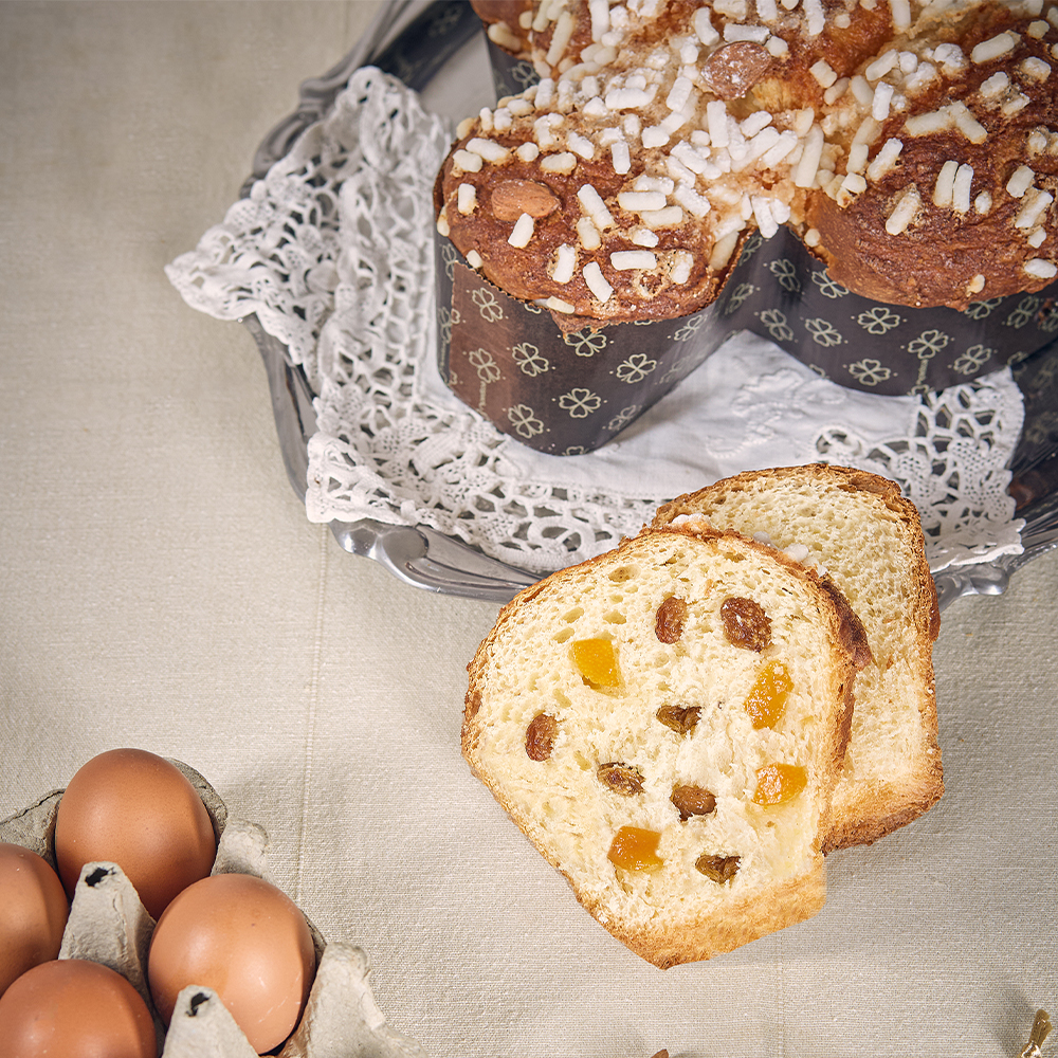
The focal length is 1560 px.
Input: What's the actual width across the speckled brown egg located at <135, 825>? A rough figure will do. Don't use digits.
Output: forty-two millimetres
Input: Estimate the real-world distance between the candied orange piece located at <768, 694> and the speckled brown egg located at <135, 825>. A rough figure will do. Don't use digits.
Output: one hundred seventy-eight millimetres
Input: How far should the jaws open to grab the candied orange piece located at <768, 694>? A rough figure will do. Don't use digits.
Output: eleven millimetres
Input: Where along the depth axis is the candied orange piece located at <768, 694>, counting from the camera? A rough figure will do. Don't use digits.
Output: four hundred forty-six millimetres
